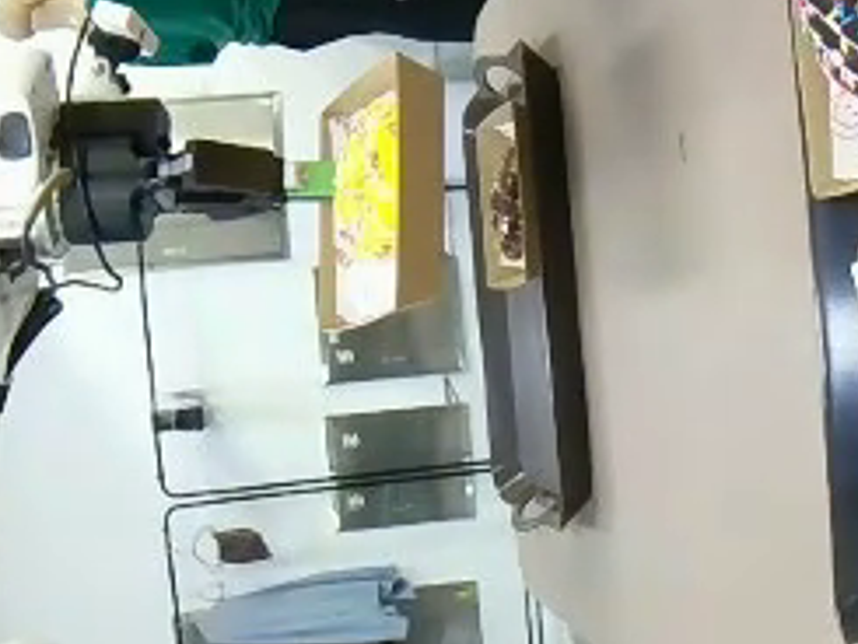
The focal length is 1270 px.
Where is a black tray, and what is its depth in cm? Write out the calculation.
Position in the image: (527, 327)
Opposite edges: (505, 58), (545, 526)
Size in pixels = √((545 − 505)² + (526 − 58)²) = 470 px
Actual size ≈ 38.6 cm
Depth = focal length × actual size / size in pixels = 1270 × 38.6 / 470 = 104.3 cm
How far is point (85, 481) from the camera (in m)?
4.252
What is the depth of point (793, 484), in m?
0.601
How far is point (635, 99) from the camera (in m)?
0.760
